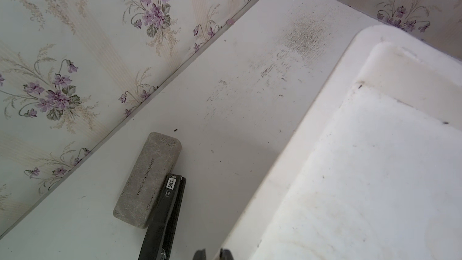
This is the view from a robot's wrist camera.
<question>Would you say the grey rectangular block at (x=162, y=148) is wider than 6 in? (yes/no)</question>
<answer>No.</answer>
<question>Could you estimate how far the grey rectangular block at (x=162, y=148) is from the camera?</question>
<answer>~392 mm.</answer>
